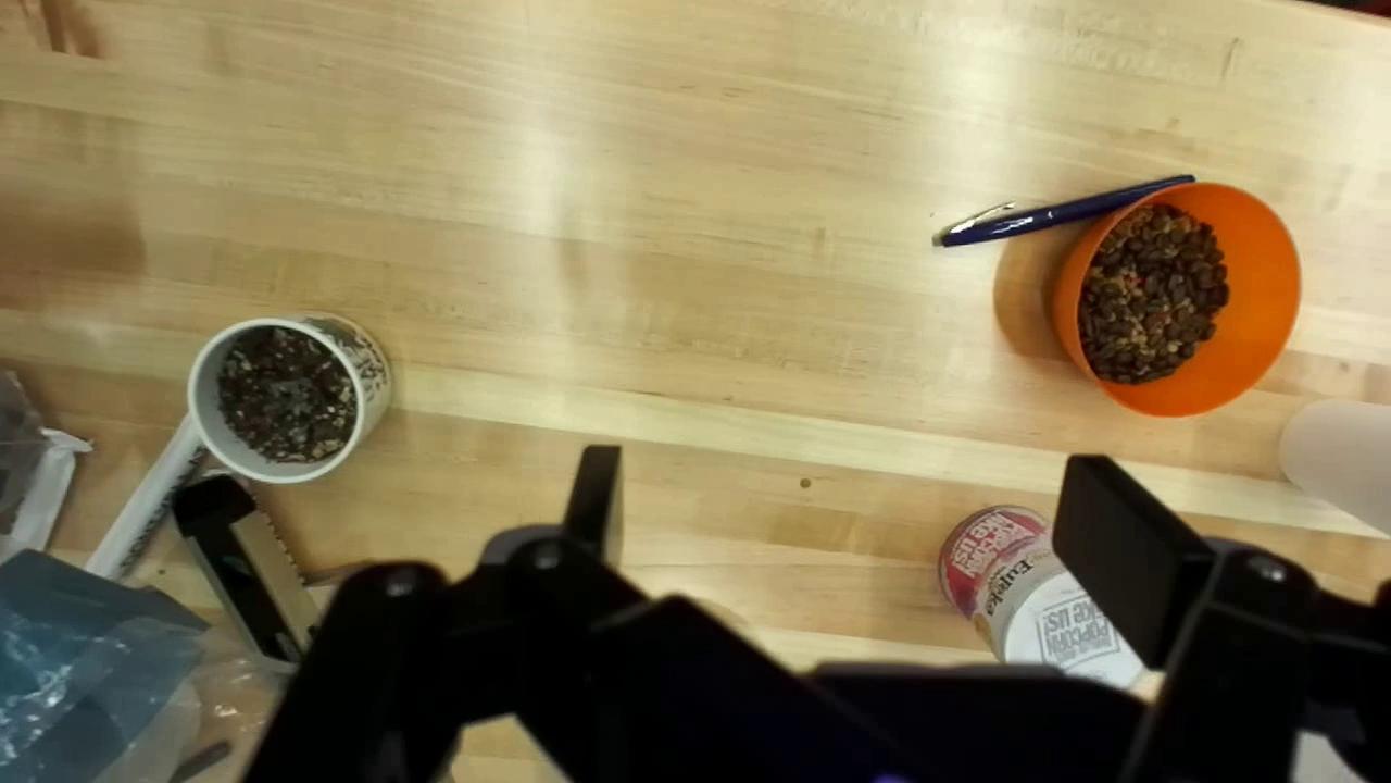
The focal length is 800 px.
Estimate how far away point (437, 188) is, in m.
0.417
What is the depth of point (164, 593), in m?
0.454
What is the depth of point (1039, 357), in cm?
45.3
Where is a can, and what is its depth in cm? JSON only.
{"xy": [1012, 588], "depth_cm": 40.0}
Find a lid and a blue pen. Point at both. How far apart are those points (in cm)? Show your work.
Lid: pixel (1060, 634), depth ~ 39.1 cm
Blue pen: pixel (997, 224), depth ~ 42.7 cm
Gap across the image ~ 20.9 cm
Depth gap = 42.7 - 39.1 = 3.6 cm
Straight-line distance = sqrt(gap across the image**2 + depth gap**2) = sqrt(20.9**2 + 3.6**2) = 21.2 cm
